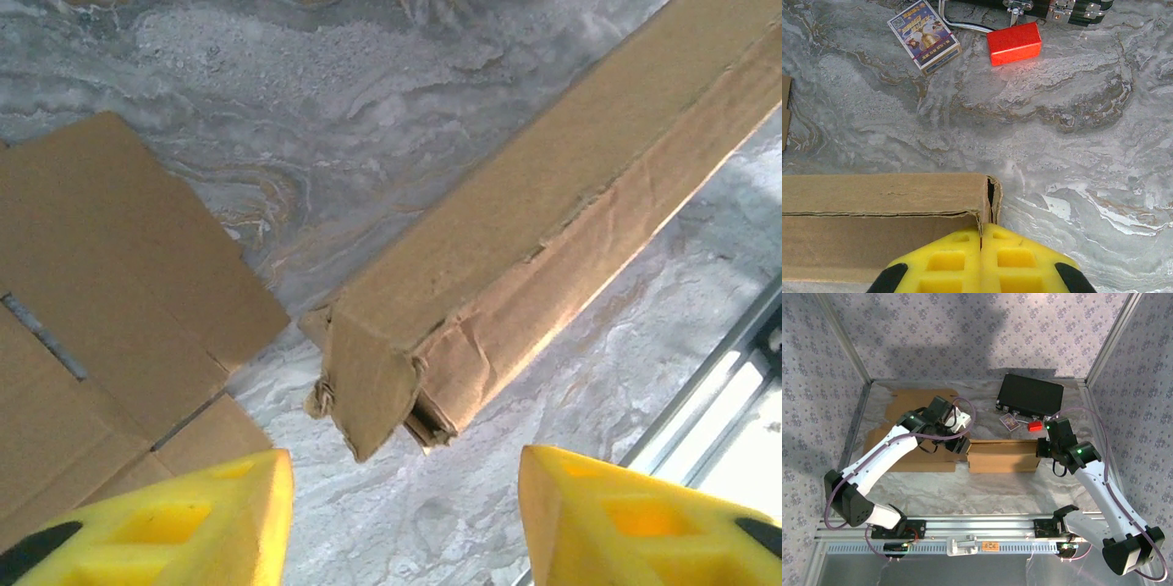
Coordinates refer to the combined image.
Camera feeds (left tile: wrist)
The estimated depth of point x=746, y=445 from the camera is 365 millimeters.
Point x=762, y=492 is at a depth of 365 millimeters.
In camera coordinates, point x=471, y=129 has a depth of 318 millimeters.
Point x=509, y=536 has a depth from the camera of 314 millimeters.
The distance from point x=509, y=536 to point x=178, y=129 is 324 millimeters.
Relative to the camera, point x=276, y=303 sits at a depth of 280 millimeters.
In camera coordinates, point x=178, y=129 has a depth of 271 millimeters.
